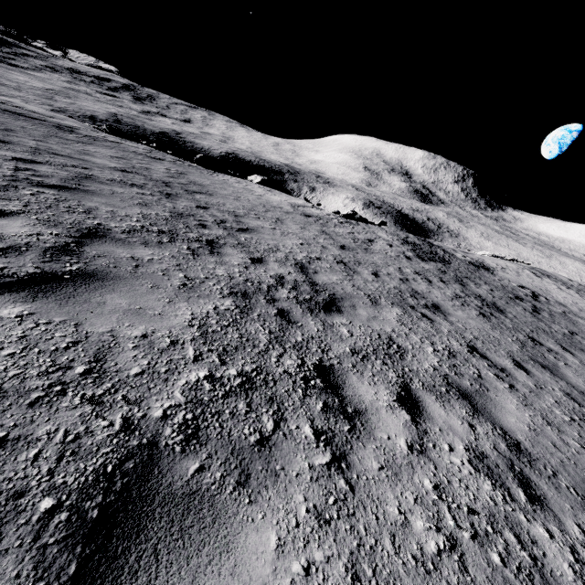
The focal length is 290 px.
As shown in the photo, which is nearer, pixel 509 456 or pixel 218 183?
pixel 509 456

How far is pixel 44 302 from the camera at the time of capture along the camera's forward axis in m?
2.67

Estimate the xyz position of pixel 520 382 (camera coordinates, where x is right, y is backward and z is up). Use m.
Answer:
(4.00, -5.13, -1.58)

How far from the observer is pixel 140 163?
12.5 meters

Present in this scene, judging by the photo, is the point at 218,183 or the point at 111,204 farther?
the point at 218,183

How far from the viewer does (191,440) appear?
201 centimetres

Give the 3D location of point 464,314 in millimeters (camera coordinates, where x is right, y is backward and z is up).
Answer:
(4892, -8305, -636)

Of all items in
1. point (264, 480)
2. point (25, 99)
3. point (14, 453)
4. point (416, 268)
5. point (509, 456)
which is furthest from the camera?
point (25, 99)

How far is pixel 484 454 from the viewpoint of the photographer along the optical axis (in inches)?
118

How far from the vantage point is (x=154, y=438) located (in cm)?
192

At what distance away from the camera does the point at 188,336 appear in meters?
3.02

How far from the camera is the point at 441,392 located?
3855 mm

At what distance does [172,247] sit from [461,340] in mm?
5988

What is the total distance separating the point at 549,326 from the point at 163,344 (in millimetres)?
12844

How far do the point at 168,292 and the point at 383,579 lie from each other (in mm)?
3308

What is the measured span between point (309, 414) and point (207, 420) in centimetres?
93

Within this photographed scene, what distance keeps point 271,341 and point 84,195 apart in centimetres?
532

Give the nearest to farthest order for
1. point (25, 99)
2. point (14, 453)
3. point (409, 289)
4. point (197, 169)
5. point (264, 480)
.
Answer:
point (14, 453) < point (264, 480) < point (409, 289) < point (197, 169) < point (25, 99)

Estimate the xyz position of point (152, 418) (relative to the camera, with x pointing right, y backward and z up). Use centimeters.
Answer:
(-98, -204, -88)

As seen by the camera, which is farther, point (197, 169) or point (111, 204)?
point (197, 169)

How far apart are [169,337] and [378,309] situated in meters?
4.49

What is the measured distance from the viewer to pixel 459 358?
203 inches

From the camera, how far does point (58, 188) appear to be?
571cm
